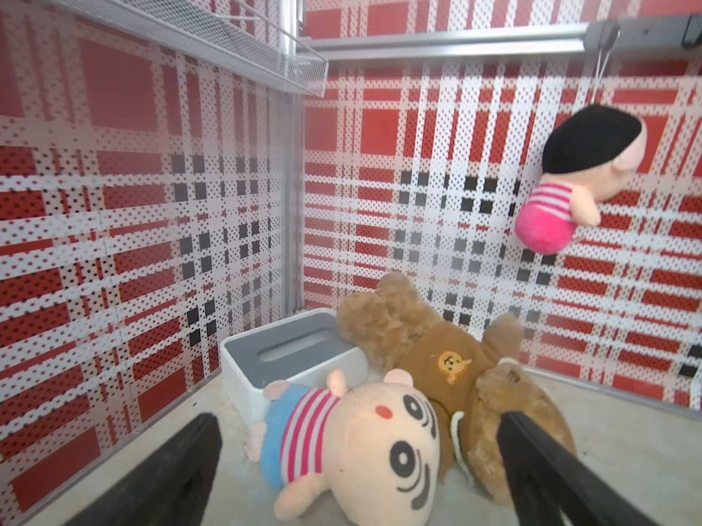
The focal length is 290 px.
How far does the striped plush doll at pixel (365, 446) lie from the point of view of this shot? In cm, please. 23.3 centimeters
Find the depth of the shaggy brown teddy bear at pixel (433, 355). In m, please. 0.362 meters
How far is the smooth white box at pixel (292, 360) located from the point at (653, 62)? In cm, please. 59.5 centimeters
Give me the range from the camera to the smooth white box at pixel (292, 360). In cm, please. 37.9 centimeters
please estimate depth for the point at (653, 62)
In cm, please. 37.7 centimeters
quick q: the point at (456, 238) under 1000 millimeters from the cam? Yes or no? Yes
